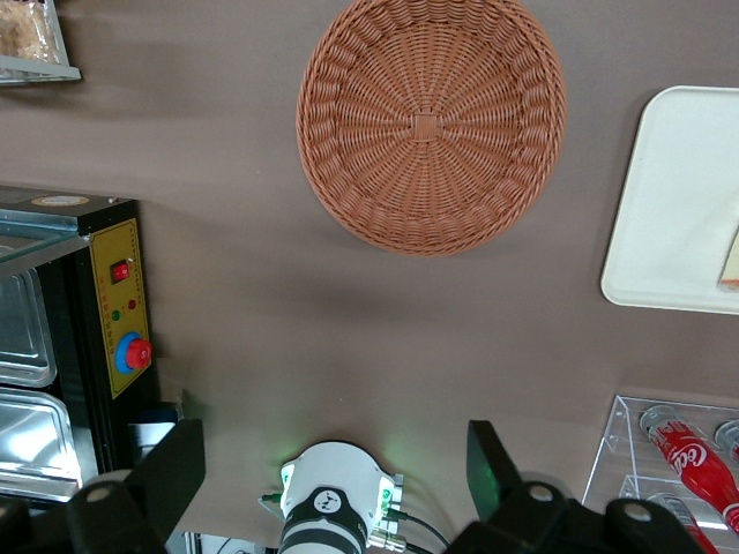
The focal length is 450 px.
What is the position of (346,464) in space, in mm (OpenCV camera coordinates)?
(-39, 274, 675)

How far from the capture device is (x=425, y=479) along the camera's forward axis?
73.2 cm

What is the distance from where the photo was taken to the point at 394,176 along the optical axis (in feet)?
1.816

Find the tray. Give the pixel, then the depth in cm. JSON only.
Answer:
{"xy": [664, 207], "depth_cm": 54.7}

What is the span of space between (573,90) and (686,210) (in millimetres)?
206

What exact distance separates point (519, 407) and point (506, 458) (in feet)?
1.940

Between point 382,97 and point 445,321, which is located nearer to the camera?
point 382,97

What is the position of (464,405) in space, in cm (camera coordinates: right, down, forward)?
(13.9, 18.5, 67.5)

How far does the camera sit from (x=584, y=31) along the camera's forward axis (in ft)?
1.614

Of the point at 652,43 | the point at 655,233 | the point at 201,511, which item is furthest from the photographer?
the point at 201,511

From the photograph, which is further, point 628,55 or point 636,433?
point 636,433

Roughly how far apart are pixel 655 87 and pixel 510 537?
579 mm

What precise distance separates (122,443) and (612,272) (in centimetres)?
71.6

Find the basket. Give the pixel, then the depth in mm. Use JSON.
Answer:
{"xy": [431, 121], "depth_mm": 526}

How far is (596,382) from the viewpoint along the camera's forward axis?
0.639 meters

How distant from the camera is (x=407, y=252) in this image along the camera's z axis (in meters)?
0.544

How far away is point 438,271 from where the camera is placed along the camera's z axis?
606 mm

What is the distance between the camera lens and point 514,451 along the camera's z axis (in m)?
0.695

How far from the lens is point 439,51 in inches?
19.67

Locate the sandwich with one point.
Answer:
(733,256)
